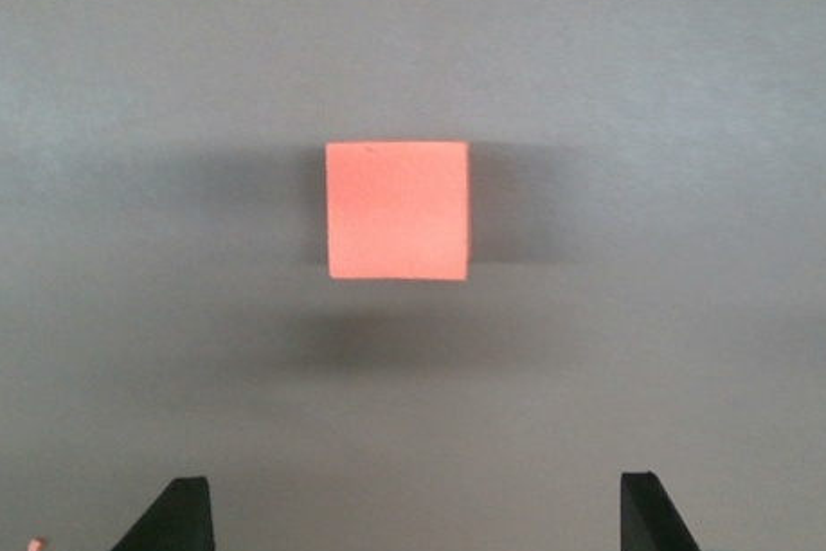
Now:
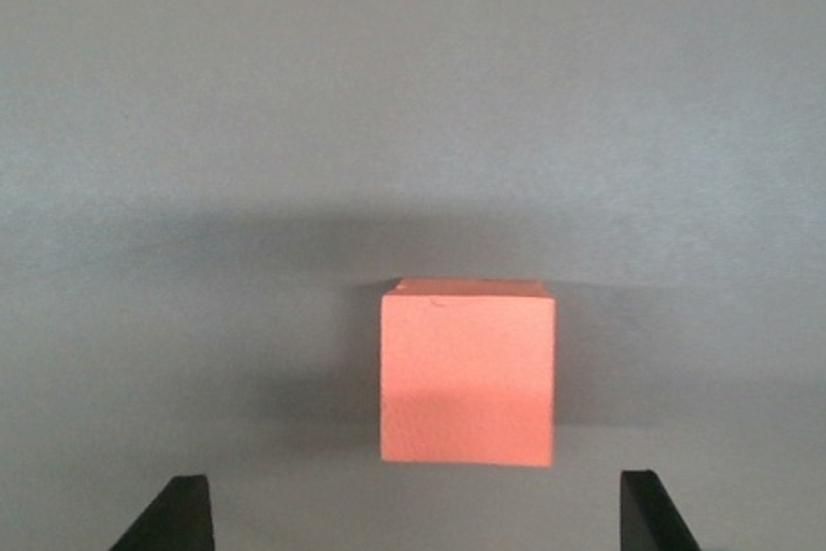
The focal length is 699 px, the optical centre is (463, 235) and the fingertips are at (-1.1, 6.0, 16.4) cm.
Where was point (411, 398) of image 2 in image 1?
[352, 226]
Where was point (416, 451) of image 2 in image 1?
[358, 268]
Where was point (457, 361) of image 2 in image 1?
[389, 195]
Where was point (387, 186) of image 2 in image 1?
[336, 62]
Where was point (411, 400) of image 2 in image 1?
[352, 228]
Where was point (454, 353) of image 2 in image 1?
[385, 189]
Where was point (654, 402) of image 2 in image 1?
[566, 244]
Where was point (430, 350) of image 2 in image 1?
[366, 186]
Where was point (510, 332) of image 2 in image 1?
[431, 171]
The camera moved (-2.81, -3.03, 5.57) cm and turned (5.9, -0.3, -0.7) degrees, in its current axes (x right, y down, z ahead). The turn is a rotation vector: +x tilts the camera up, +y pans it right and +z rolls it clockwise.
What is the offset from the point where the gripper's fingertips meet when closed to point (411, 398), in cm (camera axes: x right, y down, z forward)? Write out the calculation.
In image 1: (352, 226)
Lens distortion: small
With the camera's turn undone = (352, 226) rotated by (-5.9, 0.3, 0.7) degrees = (355, 297)
Disparity in y = 297 - 398 = -101 px
Pixels from centre = 297 - 235 = 62 px
Depth = (focal length * move down - pixels from centre * move ahead) / disparity = (699 * (-3.03) - 62 * 5.57) / (-101) = (-2117.97 - 345.34) / (-101) = -2463.31 / (-101) = 24.4 cm
Right of the camera = (x - centre x) * depth / focal length = (411 - 463) * 24.4 / 699 = -1.8 cm
Down from the camera = (y - centre y) * depth / focal length = (398 - 235) * 24.4 / 699 = 5.7 cm
From the fingertips = (right, down, depth) - fingertips = (-1.8, 5.7, 24.4) - (-1.1, 6.0, 16.4) = (-0.7, -0.3, 8.0) cm
Between the fingers? no
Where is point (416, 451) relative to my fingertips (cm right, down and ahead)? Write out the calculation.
In image 1: (358, 268)
Lens distortion: small
With the camera's turn undone = (358, 268) rotated by (-5.9, 0.3, 0.7) degrees = (360, 339)
Disparity in y = 339 - 451 = -112 px
Pixels from centre = 339 - 235 = 104 px
Depth = (focal length * move down - pixels from centre * move ahead) / disparity = (699 * (-3.03) - 104 * 5.57) / (-112) = (-2117.97 - 579.28) / (-112) = -2697.25 / (-112) = 24.1 cm
Right of the camera = (x - centre x) * depth / focal length = (416 - 463) * 24.1 / 699 = -1.6 cm
Down from the camera = (y - centre y) * depth / focal length = (451 - 235) * 24.1 / 699 = 7.4 cm
From the fingertips = (right, down, depth) - fingertips = (-1.6, 7.4, 24.1) - (-1.1, 6.0, 16.4) = (-0.5, 1.4, 7.7) cm
Between the fingers? no
